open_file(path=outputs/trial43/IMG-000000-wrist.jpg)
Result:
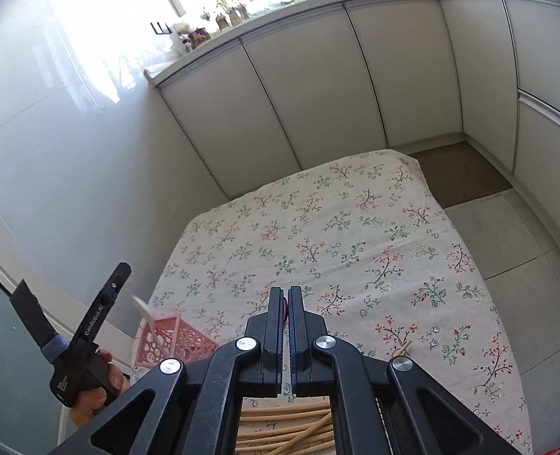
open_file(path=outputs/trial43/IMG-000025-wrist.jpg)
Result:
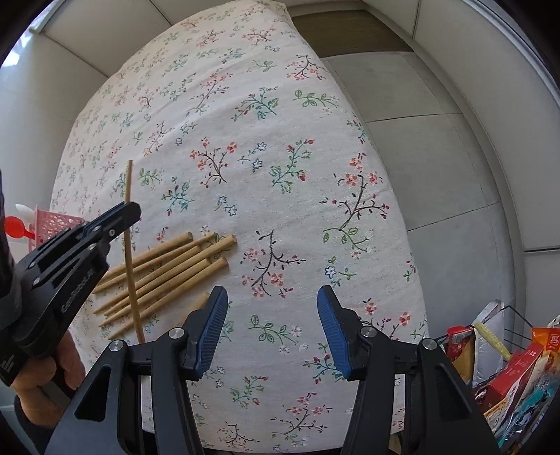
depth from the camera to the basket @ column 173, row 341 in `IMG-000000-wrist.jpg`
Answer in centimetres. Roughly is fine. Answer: 26 cm
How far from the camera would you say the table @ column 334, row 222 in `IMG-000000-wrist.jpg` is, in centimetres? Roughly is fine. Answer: 45 cm
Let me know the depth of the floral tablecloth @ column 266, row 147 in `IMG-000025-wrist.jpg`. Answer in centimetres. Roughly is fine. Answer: 18 cm
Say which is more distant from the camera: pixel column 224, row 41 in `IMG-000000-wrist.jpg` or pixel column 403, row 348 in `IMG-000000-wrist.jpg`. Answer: Pixel column 224, row 41 in `IMG-000000-wrist.jpg`
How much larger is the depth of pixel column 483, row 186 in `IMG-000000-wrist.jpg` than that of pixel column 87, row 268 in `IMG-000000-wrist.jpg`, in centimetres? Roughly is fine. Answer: 24 cm
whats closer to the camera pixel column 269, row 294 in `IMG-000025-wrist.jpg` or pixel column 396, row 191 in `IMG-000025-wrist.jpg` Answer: Pixel column 269, row 294 in `IMG-000025-wrist.jpg`
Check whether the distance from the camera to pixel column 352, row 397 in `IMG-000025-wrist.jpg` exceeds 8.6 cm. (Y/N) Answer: Y
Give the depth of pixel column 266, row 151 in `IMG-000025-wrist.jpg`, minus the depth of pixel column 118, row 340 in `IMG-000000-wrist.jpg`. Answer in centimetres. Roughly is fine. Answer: -19 cm
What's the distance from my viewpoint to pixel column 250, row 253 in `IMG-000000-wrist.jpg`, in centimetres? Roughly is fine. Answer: 48 cm
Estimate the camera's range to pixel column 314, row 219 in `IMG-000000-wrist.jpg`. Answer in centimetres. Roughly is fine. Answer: 47 cm
